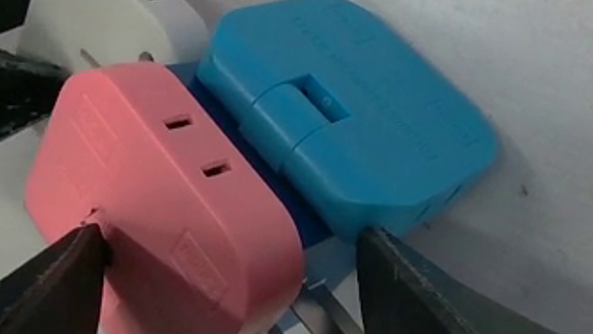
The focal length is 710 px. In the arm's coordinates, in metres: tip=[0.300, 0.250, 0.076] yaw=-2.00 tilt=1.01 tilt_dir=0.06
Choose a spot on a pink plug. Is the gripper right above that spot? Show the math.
Pink plug: pixel (206, 272)
Where the gripper would land: (231, 243)
Offset right in the image ≈ 0.009 m, after correcting for the viewing angle (in raw pixels, the point is left of the landing spot)
Offset up in the image ≈ -0.003 m
Image right, in the arm's axes = (cos(yaw), sin(yaw)) = (cos(-2.00), sin(-2.00)) = (-0.416, -0.909)
Image up, in the arm's axes = (-sin(yaw), cos(yaw)) = (0.909, -0.416)
Move = offset right × image right + offset up × image up = 0.009 × (-0.416, -0.909) + (-0.003) × (0.909, -0.416) = (-0.006, -0.007) m
Goal = tip + move = (0.300, 0.250) + (-0.006, -0.007) = (0.294, 0.243) m
Distance to move = √((-0.006)² + (-0.007)²) = 0.009 m
Lined up (within 0.02 m)? 0.009 < 0.02, so yes
